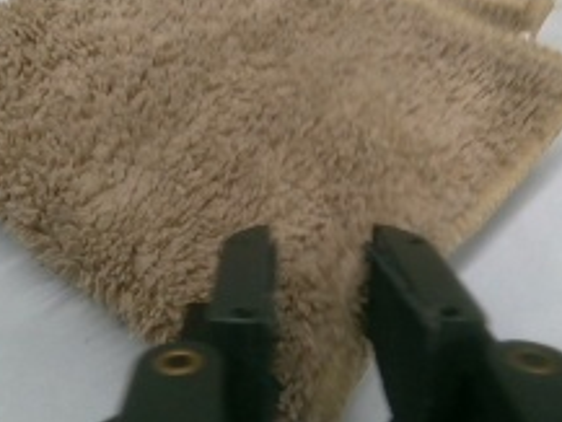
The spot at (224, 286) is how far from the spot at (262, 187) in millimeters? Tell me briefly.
Roughly 34 millimetres.
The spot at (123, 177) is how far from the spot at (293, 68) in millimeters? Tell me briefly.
Roughly 48 millimetres.
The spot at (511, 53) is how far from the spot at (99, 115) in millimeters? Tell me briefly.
Roughly 94 millimetres.
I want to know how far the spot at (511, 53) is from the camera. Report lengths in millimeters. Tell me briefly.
Roughly 134 millimetres from the viewpoint.
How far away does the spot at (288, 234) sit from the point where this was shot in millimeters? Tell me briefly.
Looks like 105 millimetres.
